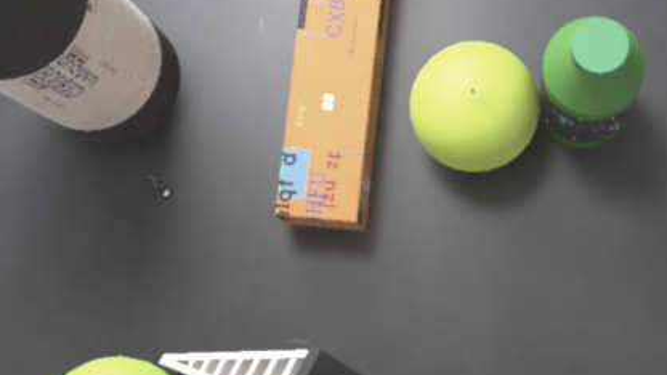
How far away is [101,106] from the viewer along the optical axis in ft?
2.079

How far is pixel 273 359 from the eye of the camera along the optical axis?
0.372m

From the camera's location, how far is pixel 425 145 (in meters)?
0.631

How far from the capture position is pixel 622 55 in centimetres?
53.8

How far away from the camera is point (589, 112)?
57.3cm

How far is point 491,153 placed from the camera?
24.09 inches
